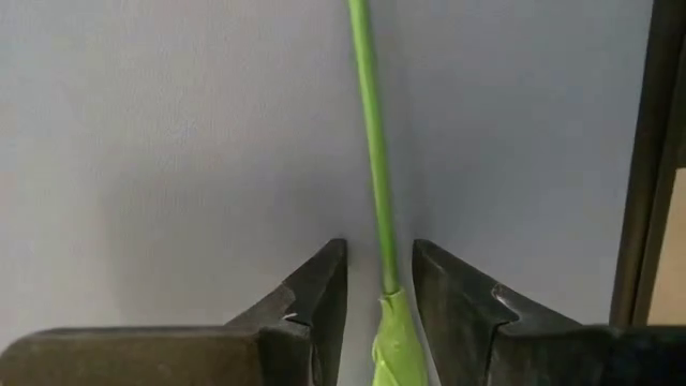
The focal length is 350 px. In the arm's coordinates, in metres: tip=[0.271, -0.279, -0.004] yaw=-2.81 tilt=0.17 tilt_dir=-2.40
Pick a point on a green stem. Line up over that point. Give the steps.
Green stem: at (389, 242)
Where the gripper would land: (378, 256)
Offset right in the picture: about 0.001 m
Offset up in the picture: about 0.009 m
Picture right, in the arm's axes = (cos(yaw), sin(yaw)) = (cos(-2.81), sin(-2.81)) = (-0.946, -0.326)
Picture up, in the arm's axes = (-sin(yaw), cos(yaw)) = (0.326, -0.946)
Move = offset right * picture right + offset up * picture up = 0.001 * (-0.946, -0.326) + 0.009 * (0.326, -0.946) = (0.002, -0.009) m
Goal = tip + move = (0.271, -0.279) + (0.002, -0.009) = (0.273, -0.288) m
Distance to move = sqrt(0.002^2 + (-0.009)^2) = 0.009 m
Already lined up (within 0.02 m)? 0.009 < 0.02, so yes
